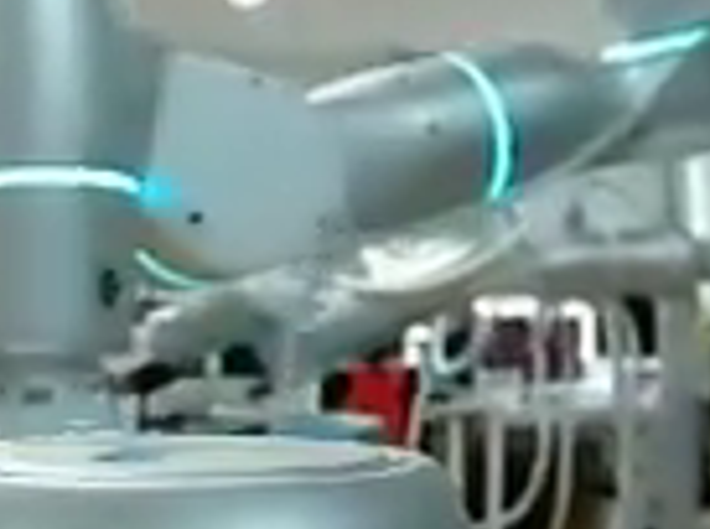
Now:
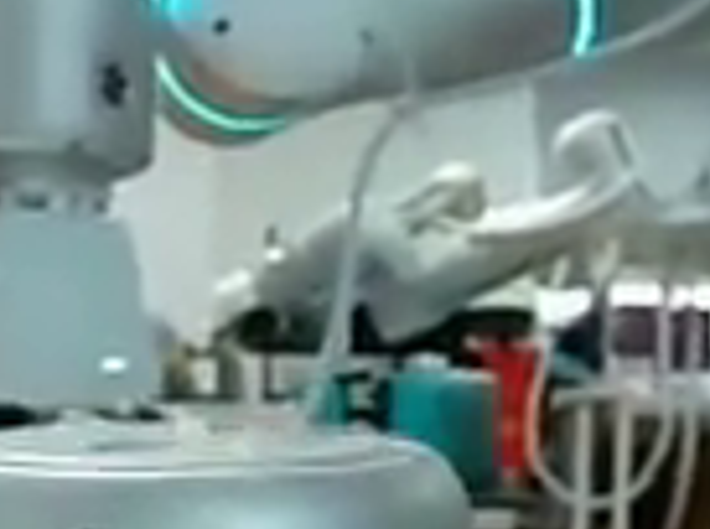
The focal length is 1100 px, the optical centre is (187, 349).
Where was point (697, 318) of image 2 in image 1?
[566, 329]
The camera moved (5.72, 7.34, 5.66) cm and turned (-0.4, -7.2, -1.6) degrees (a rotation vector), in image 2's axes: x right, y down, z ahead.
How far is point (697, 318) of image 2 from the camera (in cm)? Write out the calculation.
Same point in image 1: (566, 329)
Lens distortion: too large to triangulate
Depth by eye ≈ 448.1 cm
